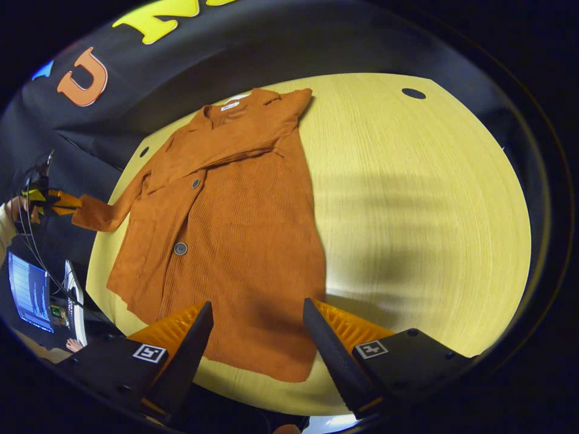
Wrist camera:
**Question:** Can you tell me whether the coat at (x=233, y=229) or the pale wooden tabletop at (x=414, y=199) is closer to the camera? Tell me briefly.
**Answer:** The pale wooden tabletop, it seems.

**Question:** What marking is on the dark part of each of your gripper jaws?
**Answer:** Each one has a square black-and-white marker tag.

**Question:** camera to the spot at (x=113, y=132) longer than camera to the spot at (x=405, y=288)? (yes/no)
**Answer:** yes

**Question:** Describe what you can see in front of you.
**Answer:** A rust-orange buttoned garment is spread out on a pale wooden table, with your two orange and black gripper jaws at the bottom of the view. Behind the table is a dark backdrop with colourful letters on it. At the left edge there is another orange and black gripper, a lit screen and part of a person's hand.

**Question:** If I'm looking through this camera, how far away is the spot at (x=308, y=308)? (in cm) Answer in a sentence.
**Answer:** The spot at (x=308, y=308) sits about 13.4 cm away.

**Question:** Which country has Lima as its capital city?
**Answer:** Peru

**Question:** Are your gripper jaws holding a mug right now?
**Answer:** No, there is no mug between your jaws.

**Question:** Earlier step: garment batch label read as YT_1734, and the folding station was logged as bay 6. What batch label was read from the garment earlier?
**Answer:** The batch label was YT_1734.

